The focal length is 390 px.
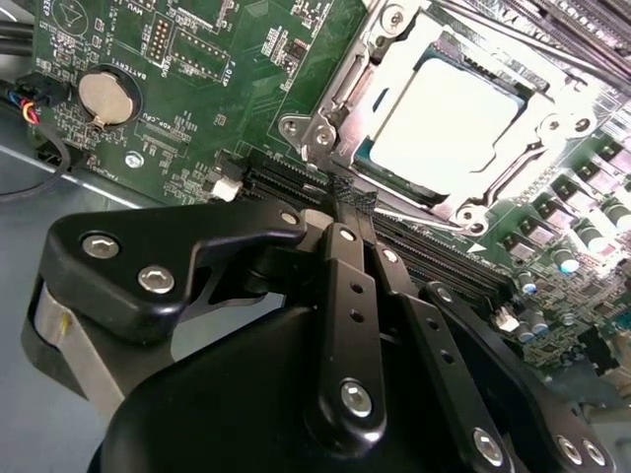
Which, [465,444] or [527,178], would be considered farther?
[527,178]

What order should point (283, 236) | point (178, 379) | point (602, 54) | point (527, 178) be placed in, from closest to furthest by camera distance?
1. point (178, 379)
2. point (283, 236)
3. point (602, 54)
4. point (527, 178)

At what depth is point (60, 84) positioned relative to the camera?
148 millimetres

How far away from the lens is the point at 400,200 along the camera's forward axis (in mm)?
167

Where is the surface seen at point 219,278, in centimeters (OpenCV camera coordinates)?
(-2.4, 1.1, 10.0)

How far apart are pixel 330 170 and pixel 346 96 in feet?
0.103

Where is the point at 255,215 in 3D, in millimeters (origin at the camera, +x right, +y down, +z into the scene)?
(-16, -5, 106)

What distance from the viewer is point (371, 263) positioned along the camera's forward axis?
0.398ft

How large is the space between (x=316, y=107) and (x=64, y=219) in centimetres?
9.7

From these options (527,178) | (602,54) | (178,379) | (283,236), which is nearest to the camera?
(178,379)

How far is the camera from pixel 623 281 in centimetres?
18.9

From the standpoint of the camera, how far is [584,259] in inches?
7.16

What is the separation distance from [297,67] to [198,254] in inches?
3.39

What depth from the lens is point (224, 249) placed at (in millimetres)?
93

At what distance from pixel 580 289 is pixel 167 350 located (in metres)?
0.202

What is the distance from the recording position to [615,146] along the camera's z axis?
147 mm

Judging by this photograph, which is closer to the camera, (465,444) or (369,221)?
(465,444)

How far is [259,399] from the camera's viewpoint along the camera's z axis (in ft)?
0.208

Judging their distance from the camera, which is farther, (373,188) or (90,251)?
(373,188)

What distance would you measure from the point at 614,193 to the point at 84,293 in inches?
7.49

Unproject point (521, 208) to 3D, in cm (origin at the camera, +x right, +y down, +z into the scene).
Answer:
(9.0, -1.1, 16.8)

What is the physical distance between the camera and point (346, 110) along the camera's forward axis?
14.2 cm
